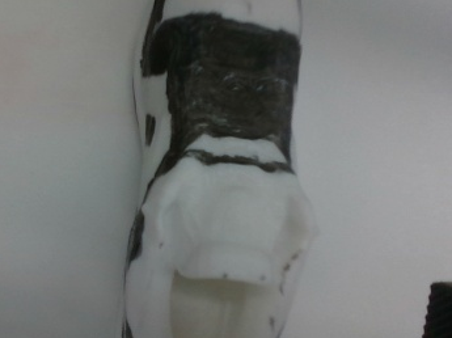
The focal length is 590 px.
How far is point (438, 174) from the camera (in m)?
0.221
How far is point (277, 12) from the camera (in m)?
0.179
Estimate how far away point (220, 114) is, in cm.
16.3
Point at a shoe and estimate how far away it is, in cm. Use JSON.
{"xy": [222, 233], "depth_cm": 14.7}
